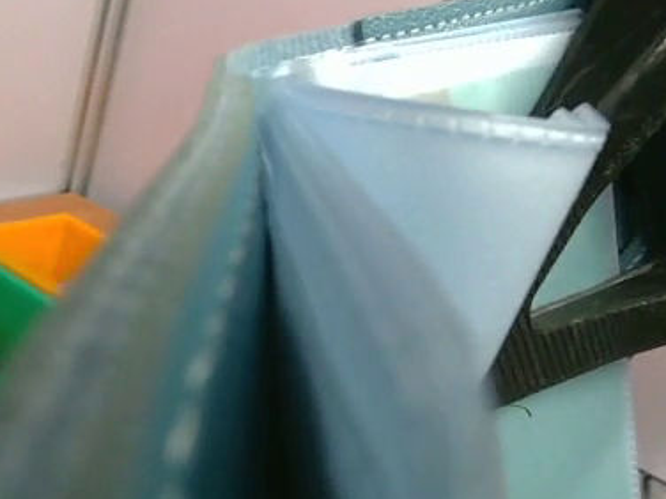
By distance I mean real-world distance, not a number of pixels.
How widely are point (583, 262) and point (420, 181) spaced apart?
43 millimetres

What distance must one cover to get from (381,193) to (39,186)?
874 millimetres

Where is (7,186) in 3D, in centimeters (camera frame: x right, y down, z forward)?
(-38.9, -7.5, 82.0)

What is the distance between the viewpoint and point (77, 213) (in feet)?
2.754

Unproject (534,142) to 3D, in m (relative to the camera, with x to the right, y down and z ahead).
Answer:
(0.025, -0.013, 0.090)

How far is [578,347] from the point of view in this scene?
105 millimetres

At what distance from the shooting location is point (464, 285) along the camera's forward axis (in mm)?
89

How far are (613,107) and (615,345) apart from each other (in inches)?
1.44

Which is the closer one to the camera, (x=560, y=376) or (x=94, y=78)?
(x=560, y=376)

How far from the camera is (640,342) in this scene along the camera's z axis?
0.363 ft

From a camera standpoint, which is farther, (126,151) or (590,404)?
(126,151)

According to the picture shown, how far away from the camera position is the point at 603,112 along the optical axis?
0.320ft

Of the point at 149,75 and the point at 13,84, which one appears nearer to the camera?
the point at 13,84

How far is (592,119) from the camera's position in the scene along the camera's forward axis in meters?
0.097

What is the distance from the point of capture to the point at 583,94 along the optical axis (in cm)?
10.0

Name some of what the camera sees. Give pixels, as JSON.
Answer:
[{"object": "holder", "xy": [277, 414]}]

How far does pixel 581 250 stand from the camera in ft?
0.371

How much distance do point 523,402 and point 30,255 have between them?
560 mm
